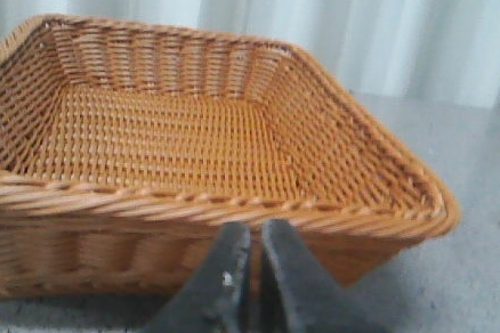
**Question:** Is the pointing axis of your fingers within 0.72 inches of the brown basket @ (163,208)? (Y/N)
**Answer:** N

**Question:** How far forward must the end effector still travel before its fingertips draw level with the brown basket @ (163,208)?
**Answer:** 3.3 inches

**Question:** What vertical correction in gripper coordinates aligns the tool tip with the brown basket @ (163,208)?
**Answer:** down: 1.1 inches

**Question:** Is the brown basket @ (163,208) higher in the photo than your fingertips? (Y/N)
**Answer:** Y

